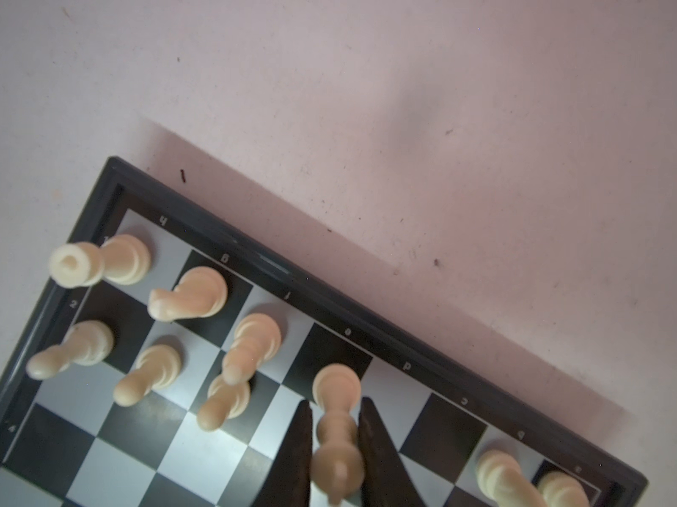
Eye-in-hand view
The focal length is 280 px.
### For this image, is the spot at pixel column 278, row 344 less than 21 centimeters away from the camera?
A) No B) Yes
B

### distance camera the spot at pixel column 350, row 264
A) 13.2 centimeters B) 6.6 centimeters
A

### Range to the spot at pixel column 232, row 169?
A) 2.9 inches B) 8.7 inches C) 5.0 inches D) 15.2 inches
C

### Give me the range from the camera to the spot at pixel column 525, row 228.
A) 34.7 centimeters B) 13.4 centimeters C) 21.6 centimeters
B

